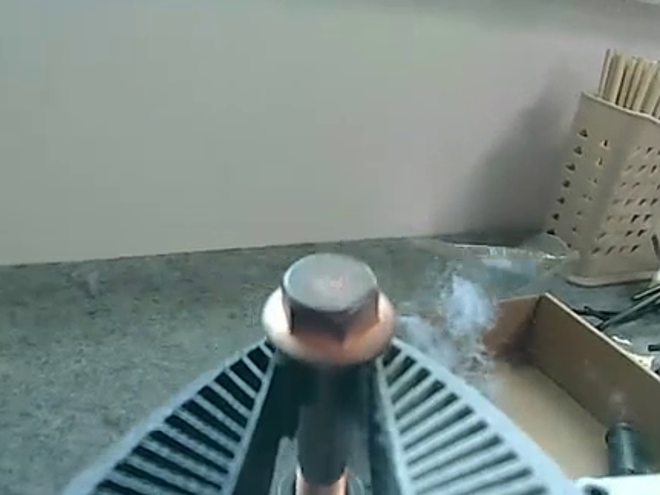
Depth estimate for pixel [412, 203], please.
0.626 meters.
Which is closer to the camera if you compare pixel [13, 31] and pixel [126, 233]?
Pixel [13, 31].
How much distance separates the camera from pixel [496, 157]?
0.648 meters.
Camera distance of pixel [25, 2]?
0.408 meters.
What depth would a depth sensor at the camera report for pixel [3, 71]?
0.421 meters.
